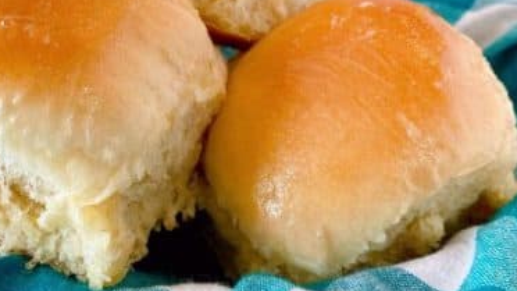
I'm wondering whether the golden brown dinner roll at <355, 141> is less wide than 3 cm.
[1] Yes
[2] No
Answer:
2
Compute the depth of the golden brown dinner roll at <355, 141> in camera coordinates.
[1] 14.6 cm
[2] 27.1 cm
Answer:
2
